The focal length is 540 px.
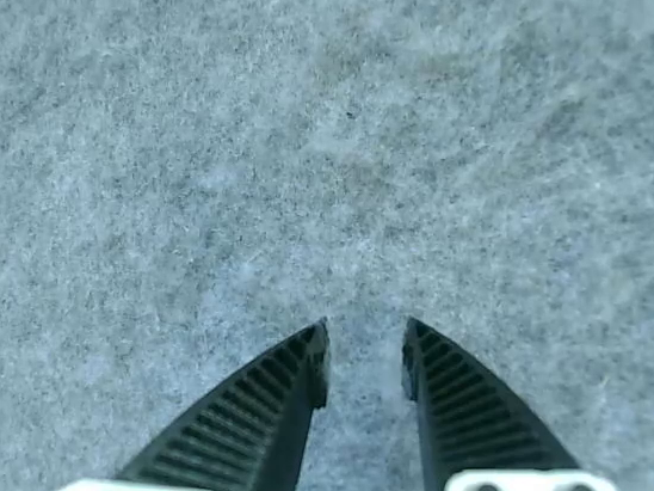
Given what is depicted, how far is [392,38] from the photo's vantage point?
12.3cm

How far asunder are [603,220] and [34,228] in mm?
158

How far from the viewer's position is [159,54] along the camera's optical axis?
0.485 feet

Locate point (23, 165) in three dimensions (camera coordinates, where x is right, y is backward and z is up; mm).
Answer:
(-93, -170, 25)

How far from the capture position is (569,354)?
0.361 feet

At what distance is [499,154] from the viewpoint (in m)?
0.11

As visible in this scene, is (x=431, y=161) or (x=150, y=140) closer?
(x=431, y=161)

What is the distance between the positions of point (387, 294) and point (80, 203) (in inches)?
3.79

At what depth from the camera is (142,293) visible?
6.03 inches

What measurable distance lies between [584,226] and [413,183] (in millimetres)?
37

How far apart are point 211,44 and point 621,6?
9.5 centimetres

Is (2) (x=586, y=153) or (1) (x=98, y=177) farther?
(1) (x=98, y=177)

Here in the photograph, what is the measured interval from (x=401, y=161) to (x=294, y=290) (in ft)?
0.14

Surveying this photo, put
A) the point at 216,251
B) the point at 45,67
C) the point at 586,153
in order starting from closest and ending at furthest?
the point at 586,153 < the point at 216,251 < the point at 45,67

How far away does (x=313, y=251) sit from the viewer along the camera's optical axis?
13.2 cm

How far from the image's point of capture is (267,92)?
0.14 meters

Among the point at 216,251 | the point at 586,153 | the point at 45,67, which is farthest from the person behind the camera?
the point at 45,67

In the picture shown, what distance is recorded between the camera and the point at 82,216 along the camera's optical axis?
0.528 feet

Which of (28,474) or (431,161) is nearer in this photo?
(431,161)

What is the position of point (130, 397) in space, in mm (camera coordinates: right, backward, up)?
(-56, -156, -44)

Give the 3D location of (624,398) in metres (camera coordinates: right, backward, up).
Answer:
(0.060, -0.106, -0.031)

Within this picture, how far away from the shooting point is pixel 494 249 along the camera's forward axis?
0.378 ft

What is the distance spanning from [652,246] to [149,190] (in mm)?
123
